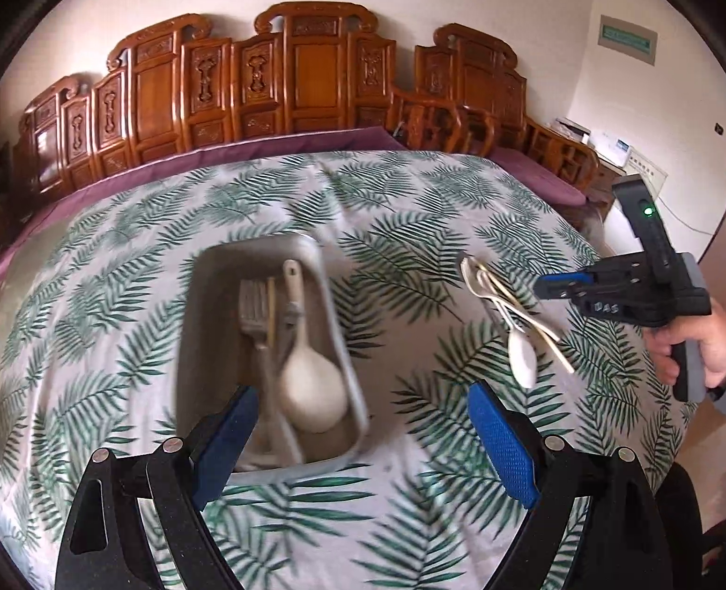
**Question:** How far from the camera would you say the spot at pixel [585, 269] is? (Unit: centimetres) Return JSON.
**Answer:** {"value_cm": 22.5}

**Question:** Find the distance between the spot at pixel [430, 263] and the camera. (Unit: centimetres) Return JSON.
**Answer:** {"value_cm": 34.6}

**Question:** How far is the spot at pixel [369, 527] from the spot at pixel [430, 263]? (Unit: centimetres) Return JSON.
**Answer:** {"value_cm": 28.9}

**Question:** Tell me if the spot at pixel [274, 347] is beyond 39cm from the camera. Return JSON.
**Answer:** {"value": false}

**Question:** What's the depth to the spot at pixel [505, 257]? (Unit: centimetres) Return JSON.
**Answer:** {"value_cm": 37.5}

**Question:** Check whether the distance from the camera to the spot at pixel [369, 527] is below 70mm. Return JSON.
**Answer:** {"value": false}

